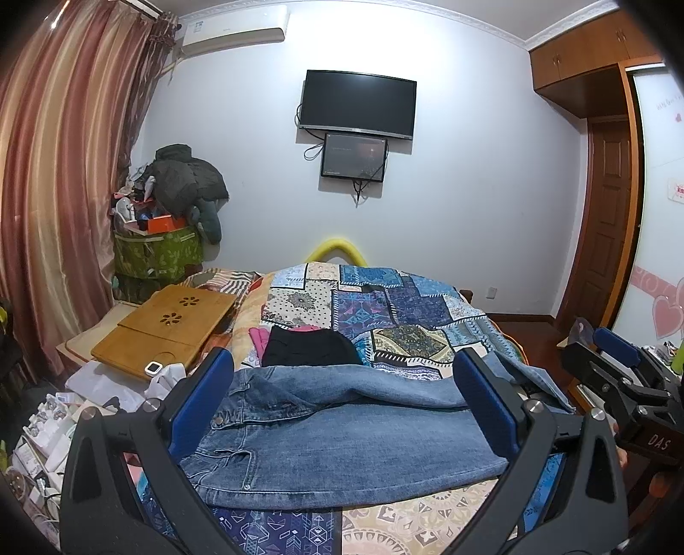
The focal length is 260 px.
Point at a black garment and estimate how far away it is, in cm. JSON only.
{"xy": [319, 347], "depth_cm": 66.3}
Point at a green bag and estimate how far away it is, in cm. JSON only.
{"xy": [162, 255], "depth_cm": 133.0}
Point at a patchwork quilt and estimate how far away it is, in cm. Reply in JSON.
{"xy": [378, 297], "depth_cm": 95.2}
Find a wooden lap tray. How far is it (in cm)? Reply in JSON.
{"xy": [172, 326], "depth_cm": 68.3}
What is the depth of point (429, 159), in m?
1.603
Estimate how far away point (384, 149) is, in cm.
150.8
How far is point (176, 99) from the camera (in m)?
1.398
